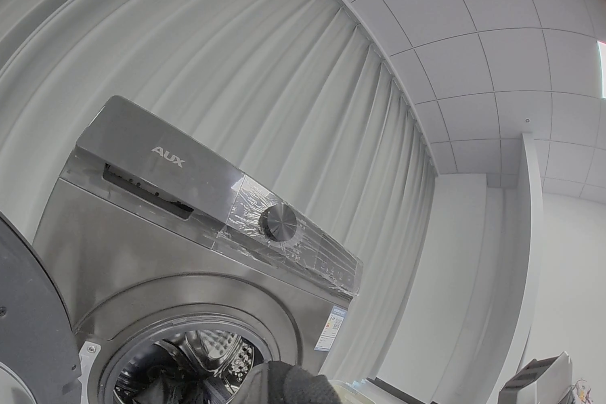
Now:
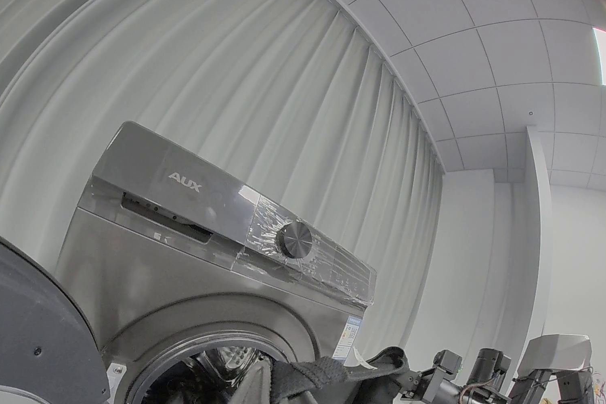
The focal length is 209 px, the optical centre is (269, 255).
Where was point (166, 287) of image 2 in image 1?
[144, 264]
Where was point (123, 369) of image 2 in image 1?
[97, 348]
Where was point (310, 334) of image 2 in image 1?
[293, 323]
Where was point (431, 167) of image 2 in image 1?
[424, 168]
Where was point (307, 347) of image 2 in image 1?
[289, 336]
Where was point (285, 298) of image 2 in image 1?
[267, 283]
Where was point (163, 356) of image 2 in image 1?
[139, 337]
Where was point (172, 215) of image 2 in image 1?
[155, 190]
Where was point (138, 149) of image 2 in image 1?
[124, 123]
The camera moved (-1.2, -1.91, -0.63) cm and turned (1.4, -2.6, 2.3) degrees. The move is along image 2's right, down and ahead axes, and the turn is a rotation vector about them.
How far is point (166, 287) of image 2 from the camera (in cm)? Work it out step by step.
Match in image 1: (144, 264)
Lens distortion: too large to triangulate
Estimated depth ≈ 25.3 cm
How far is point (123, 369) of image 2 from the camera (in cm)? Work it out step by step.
Match in image 1: (97, 348)
Lens distortion: too large to triangulate
Estimated depth ≈ 23.5 cm
